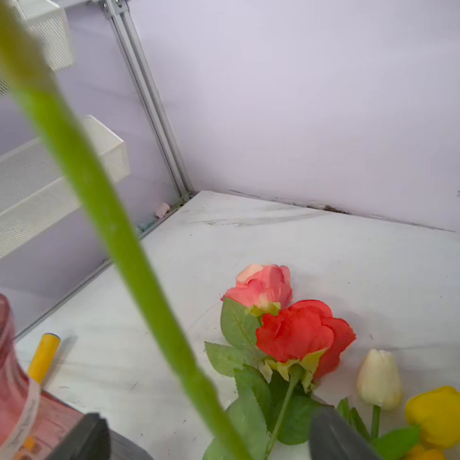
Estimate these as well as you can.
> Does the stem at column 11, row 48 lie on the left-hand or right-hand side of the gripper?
Confirmed: left.
